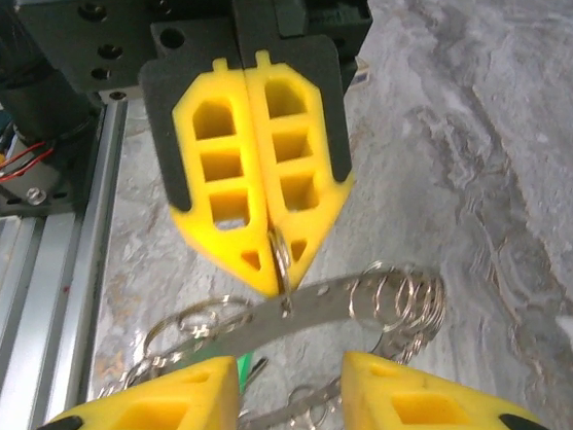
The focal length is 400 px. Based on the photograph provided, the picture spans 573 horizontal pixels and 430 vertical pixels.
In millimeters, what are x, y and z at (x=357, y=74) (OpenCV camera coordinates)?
(69, -136, 391)

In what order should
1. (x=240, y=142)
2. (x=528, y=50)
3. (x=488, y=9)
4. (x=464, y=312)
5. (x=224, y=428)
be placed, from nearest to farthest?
1. (x=224, y=428)
2. (x=240, y=142)
3. (x=464, y=312)
4. (x=528, y=50)
5. (x=488, y=9)

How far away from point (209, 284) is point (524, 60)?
39.7 centimetres

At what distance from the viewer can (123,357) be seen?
0.787 ft

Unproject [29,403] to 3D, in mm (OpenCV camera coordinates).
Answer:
(-147, 108, 226)

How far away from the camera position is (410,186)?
1.041ft

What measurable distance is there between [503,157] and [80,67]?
0.324 m

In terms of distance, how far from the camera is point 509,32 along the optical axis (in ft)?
1.496

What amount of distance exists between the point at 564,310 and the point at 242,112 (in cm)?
25.2

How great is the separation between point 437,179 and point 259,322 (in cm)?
25.5

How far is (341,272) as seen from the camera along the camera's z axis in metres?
0.272

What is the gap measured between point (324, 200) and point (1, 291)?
266 mm

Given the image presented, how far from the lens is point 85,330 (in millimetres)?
253

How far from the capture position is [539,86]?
0.392 metres

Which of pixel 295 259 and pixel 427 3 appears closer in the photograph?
pixel 295 259

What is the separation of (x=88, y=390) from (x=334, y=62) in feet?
0.747

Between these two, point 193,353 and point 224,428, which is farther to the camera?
point 193,353

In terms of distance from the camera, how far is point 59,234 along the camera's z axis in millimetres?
300

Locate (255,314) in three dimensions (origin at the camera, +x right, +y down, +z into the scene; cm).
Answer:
(-0.8, 2.7, 10.8)

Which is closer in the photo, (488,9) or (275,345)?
(275,345)

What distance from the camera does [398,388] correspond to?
72 mm

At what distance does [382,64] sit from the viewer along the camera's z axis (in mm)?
423

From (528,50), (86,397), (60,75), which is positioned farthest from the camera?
(528,50)
